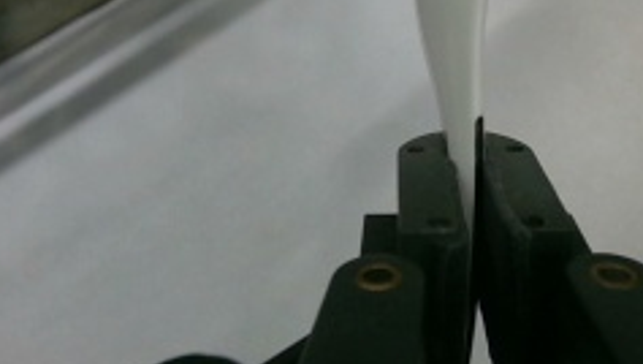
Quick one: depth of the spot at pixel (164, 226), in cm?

Its depth is about 16 centimeters.

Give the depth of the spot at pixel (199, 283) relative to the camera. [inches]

Close to 6 inches.

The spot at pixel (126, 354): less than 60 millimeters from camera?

no

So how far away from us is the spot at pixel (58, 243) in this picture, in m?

I'd estimate 0.15 meters.

